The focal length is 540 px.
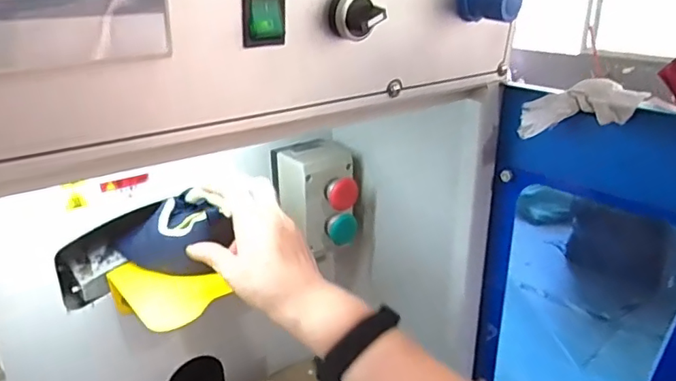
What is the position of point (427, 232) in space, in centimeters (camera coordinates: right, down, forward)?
(9.4, 4.4, 56.6)

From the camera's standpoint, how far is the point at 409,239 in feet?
1.931

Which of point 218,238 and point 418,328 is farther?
point 418,328

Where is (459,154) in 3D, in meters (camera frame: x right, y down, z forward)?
(0.116, -0.034, 0.510)

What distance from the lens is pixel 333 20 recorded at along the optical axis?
1.068 feet

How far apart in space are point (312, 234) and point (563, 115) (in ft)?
1.028

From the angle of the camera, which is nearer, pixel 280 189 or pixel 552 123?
pixel 552 123

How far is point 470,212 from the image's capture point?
0.515m

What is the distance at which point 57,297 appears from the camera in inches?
21.08

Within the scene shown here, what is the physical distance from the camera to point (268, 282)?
0.430 meters

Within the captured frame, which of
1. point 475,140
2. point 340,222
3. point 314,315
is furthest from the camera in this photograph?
point 340,222

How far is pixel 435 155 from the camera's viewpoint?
0.536 m

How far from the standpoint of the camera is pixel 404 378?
0.373 meters

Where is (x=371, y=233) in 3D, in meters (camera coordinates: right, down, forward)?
(0.043, 0.055, 0.688)

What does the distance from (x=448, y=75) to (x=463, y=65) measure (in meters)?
0.015

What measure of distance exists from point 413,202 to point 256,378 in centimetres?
35.1

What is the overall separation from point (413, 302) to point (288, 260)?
7.97 inches

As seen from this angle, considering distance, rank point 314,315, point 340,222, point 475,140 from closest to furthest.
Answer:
point 314,315 < point 475,140 < point 340,222

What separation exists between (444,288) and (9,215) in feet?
1.379

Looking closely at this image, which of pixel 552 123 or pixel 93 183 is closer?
pixel 552 123

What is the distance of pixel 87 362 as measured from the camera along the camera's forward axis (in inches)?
22.49

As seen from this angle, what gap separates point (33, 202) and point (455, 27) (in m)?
0.403

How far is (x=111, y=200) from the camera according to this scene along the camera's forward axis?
0.538 m
